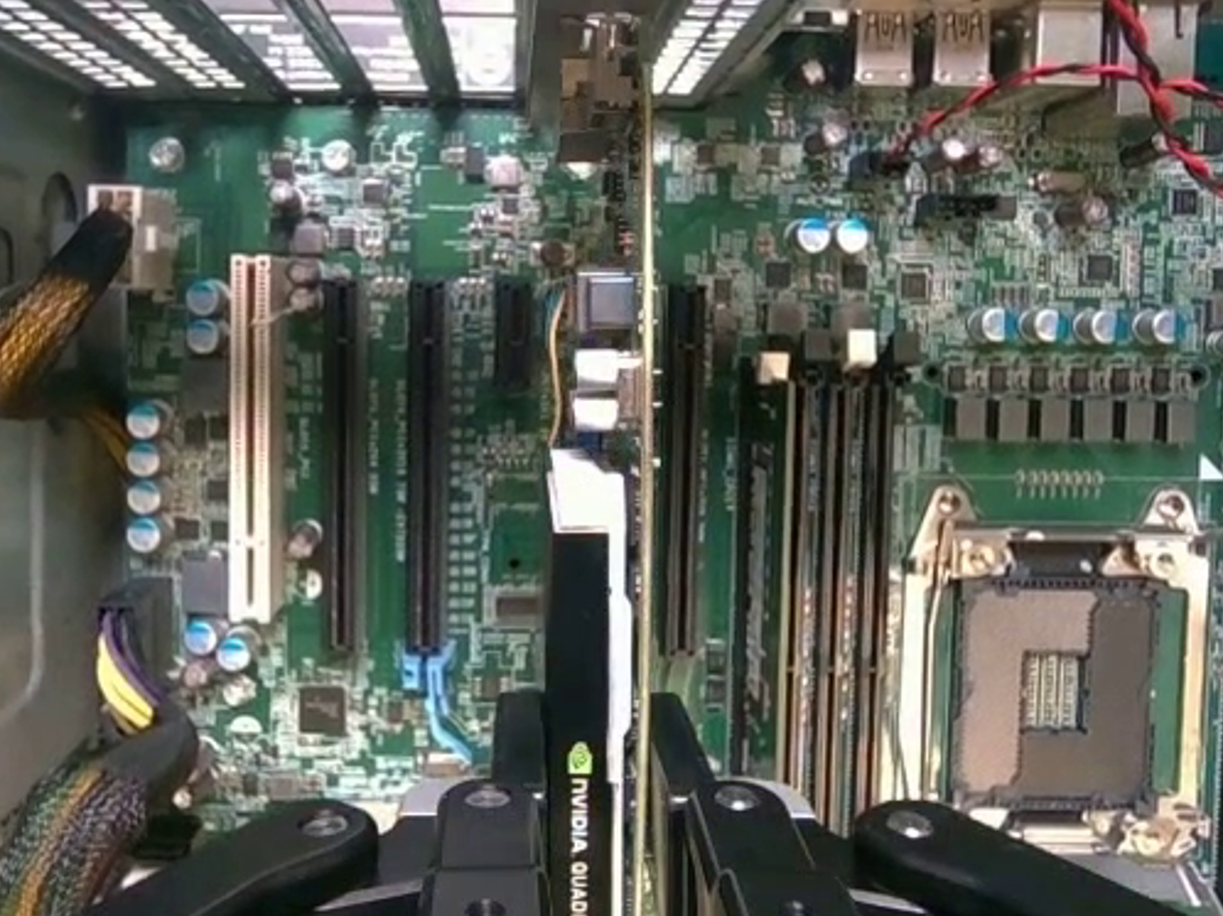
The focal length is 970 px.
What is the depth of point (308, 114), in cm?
23.4
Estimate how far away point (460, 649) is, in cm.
24.0
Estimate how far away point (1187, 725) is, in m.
0.241
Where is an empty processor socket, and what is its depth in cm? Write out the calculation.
Pixel: (1057, 679)
Endpoints: (1044, 831), (1048, 524)
Apparent size = √((1048 - 1044)² + (831 - 524)²) = 307 px
Real size ≈ 7.9 cm
Distance = focal length × real size / apparent size = 970 × 7.9 / 307 = 25.0 cm
